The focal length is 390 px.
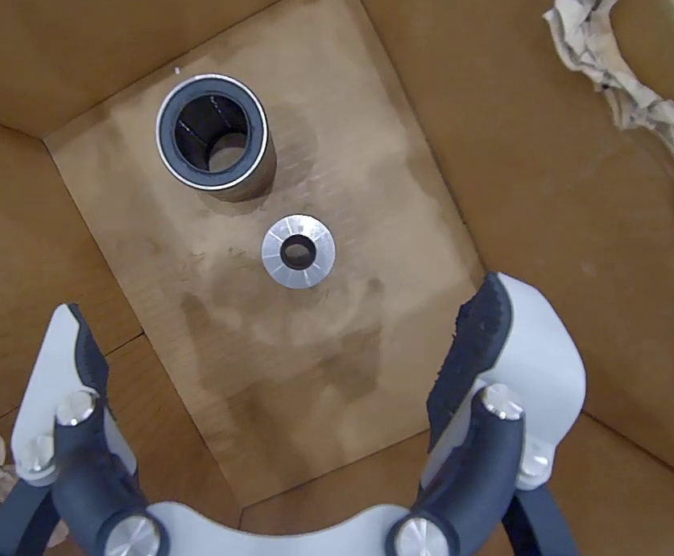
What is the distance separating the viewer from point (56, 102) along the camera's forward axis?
19.7cm

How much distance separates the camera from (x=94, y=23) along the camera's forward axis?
0.162 m

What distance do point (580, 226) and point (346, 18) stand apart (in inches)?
7.06

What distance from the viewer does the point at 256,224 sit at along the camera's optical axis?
0.778ft

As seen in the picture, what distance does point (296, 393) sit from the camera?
25.1 cm

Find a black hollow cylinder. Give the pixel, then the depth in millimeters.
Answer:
[210,131], 208 millimeters

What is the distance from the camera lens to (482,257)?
0.248m

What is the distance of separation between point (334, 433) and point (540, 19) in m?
0.237

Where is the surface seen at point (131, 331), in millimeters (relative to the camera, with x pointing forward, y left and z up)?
(225, 129, -33)

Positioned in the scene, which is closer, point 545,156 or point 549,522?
point 549,522

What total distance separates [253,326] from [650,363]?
0.647 feet

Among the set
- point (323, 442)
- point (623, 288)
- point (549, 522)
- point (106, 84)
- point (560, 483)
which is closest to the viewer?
point (549, 522)

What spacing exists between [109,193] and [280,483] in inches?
8.81

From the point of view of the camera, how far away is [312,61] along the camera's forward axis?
229mm

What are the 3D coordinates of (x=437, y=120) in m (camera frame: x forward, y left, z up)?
(0.217, -0.054, 0.087)

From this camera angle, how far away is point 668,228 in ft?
0.368

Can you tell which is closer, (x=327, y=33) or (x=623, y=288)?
(x=623, y=288)

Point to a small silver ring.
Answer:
(299, 250)

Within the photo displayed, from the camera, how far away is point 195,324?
24.1 cm
